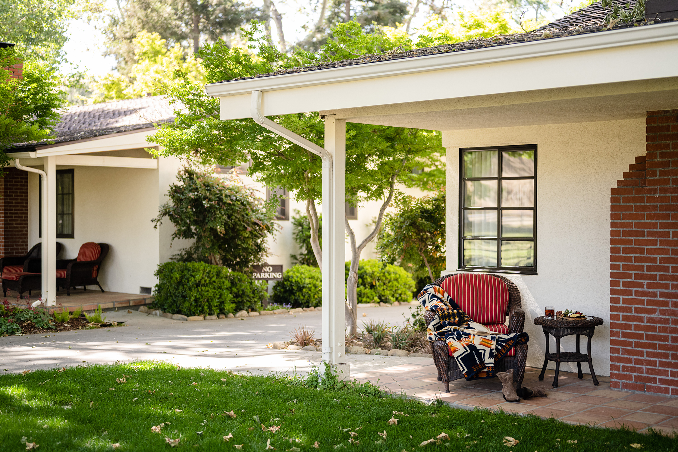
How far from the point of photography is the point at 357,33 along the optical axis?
8031 millimetres

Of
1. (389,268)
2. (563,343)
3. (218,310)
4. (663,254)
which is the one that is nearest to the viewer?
(663,254)

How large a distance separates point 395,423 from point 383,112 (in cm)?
272

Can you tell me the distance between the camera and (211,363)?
7.31 metres

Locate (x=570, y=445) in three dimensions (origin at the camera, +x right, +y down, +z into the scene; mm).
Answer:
(1536, 1458, 4246)

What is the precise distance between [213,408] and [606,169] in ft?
15.0

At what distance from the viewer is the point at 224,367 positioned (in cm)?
709

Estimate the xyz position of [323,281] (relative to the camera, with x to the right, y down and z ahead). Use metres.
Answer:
(-0.15, 0.52, 5.99)

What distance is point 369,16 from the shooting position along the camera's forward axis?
2466 cm

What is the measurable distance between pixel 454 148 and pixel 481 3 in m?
19.2

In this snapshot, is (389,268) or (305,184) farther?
(389,268)

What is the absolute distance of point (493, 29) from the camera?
13898mm

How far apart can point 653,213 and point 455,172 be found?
241 cm

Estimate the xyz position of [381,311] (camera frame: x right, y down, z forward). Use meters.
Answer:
(0.89, 1.77, 13.30)

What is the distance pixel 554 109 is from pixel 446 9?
20.8 meters

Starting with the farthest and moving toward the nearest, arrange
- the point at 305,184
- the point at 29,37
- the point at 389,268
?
1. the point at 29,37
2. the point at 389,268
3. the point at 305,184

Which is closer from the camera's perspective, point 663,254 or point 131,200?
point 663,254

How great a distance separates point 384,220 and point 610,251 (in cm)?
742

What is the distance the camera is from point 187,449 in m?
4.11

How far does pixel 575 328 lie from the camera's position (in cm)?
602

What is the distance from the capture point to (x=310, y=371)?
622 centimetres

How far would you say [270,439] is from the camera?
4.33 m

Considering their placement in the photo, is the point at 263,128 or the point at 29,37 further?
the point at 29,37
